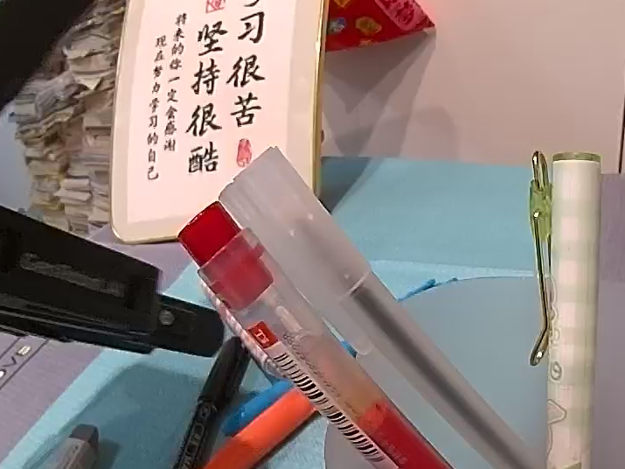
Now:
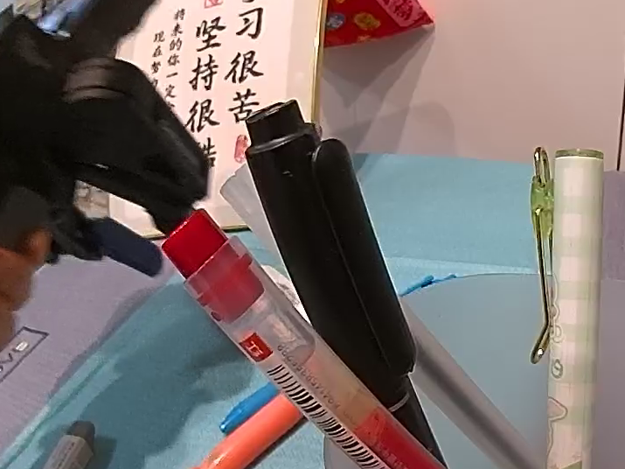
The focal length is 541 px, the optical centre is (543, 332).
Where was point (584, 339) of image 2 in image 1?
[582, 341]
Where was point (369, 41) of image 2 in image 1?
[371, 45]
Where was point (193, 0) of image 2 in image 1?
[195, 5]
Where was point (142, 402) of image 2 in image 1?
[146, 406]
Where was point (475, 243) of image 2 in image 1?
[477, 247]
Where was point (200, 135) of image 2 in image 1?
[202, 139]
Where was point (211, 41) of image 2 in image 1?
[213, 46]
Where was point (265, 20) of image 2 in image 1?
[266, 25]
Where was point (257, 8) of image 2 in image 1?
[258, 12]
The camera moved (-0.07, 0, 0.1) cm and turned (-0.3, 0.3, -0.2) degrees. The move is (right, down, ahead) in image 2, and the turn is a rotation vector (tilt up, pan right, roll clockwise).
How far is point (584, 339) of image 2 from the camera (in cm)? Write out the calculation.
Match in image 1: (582, 341)
Lens distortion: small
Corrected for the turn = (582, 341) rotated by (0.3, -0.3, 0.2) degrees = (579, 338)
Shift in x = 579 − 584 = -5 px, too small to triangulate
Depth ≈ 10.5 cm
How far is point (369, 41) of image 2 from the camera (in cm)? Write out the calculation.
Match in image 1: (371, 45)
Lens distortion: too large to triangulate
Depth ≈ 55.9 cm
